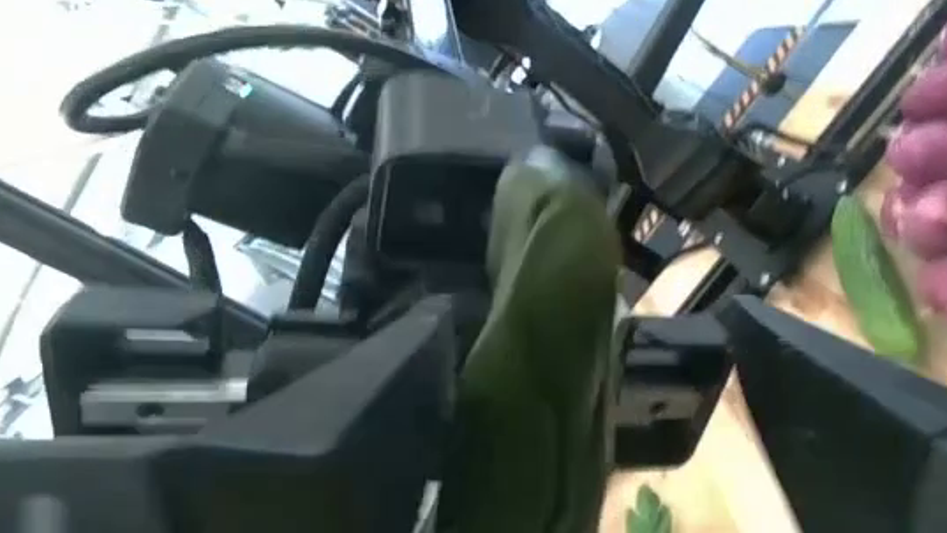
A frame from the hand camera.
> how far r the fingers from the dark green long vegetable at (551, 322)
The dark green long vegetable at (551, 322) sits 0.9 inches from the gripper's fingertips.
